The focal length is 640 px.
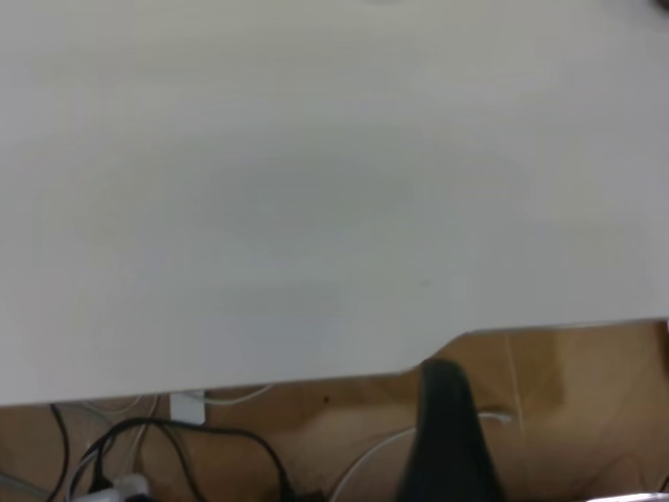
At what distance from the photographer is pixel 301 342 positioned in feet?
1.438

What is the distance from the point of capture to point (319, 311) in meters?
0.445

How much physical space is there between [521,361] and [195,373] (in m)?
1.131

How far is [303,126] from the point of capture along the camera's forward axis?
48.1cm

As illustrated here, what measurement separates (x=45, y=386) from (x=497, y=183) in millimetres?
343

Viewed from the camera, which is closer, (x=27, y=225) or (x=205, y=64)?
(x=27, y=225)

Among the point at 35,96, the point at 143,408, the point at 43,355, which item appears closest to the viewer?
the point at 43,355

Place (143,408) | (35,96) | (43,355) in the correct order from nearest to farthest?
(43,355), (35,96), (143,408)

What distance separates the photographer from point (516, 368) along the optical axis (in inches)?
56.23

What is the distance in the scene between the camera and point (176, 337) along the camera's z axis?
435 millimetres

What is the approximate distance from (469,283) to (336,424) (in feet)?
3.252

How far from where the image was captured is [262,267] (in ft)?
1.480

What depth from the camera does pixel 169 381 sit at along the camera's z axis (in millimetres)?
426

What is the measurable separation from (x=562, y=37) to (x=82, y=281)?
0.407m

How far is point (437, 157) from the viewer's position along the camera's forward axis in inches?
18.91

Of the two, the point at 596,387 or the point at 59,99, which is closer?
the point at 59,99

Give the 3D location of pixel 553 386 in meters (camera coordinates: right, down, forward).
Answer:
(0.467, 0.283, 1.422)

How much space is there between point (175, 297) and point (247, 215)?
7.6 cm

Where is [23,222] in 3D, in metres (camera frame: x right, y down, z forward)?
(-0.221, -0.025, 0.450)

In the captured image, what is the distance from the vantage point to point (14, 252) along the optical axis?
1.457ft

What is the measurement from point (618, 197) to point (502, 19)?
167mm

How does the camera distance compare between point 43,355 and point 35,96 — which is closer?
point 43,355

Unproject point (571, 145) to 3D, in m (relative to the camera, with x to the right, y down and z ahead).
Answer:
(0.174, -0.085, 0.488)
